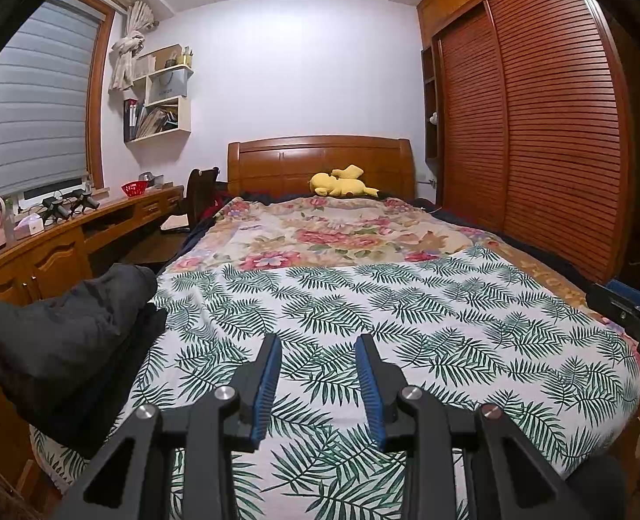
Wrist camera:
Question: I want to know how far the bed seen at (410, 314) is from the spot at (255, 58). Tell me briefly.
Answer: About 2.27 m apart.

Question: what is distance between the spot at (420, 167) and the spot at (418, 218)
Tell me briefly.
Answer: Roughly 0.95 m.

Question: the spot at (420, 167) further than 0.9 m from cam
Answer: yes

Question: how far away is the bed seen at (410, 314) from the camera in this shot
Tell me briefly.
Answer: 0.58 m.

